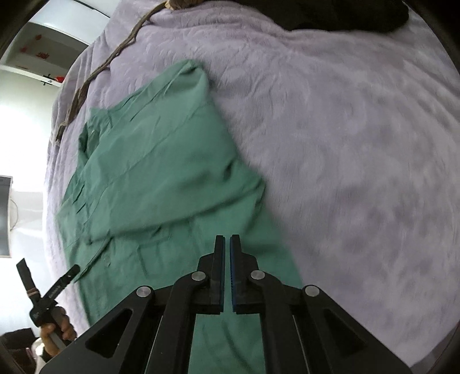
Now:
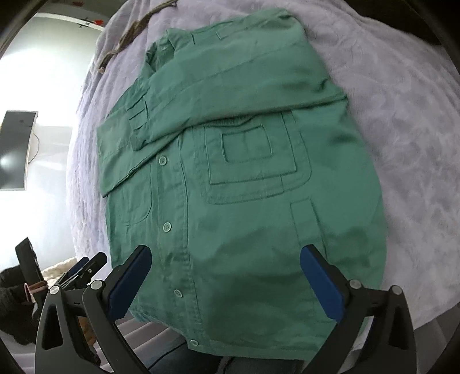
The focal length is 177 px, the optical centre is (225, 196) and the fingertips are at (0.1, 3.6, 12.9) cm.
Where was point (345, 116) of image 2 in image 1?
[256, 217]
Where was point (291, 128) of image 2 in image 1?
[198, 239]
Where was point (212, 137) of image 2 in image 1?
[130, 251]
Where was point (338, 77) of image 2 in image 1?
[251, 149]
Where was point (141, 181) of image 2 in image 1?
[97, 275]
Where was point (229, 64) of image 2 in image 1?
[135, 157]
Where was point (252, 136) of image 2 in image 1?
[164, 249]
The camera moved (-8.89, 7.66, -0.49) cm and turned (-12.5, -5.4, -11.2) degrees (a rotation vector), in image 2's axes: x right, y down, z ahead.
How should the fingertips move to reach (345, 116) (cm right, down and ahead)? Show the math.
Match in image 1: (256, 217)
Lens distortion: too large to triangulate
Estimated depth ≈ 14.0 cm
Right of the camera ≈ 12.7 cm
Down from the camera ≈ -8.5 cm
Offset = (right, down, depth) − fingertips = (12.7, -8.5, 14.0) − (0.1, 3.6, 12.9) = (12.6, -12.1, 1.1) cm
Between the fingers? no
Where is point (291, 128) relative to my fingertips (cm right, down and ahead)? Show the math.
Match in image 1: (198, 239)
Lens distortion: too large to triangulate
Estimated depth ≈ 17.5 cm
Right of the camera ≈ 7.4 cm
Down from the camera ≈ -7.5 cm
Offset = (right, down, depth) − fingertips = (7.4, -7.5, 17.5) − (0.1, 3.6, 12.9) = (7.3, -11.1, 4.6) cm
Between the fingers? no
